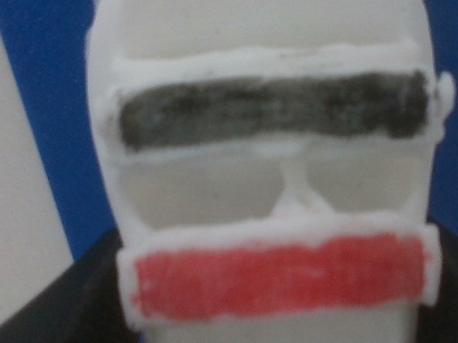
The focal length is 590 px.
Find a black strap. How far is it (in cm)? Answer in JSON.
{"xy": [273, 110], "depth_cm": 8.2}
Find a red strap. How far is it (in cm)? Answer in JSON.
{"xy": [277, 278], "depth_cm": 8.2}
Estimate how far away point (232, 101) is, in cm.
8.2
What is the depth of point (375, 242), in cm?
8.4
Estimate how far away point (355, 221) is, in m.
0.09
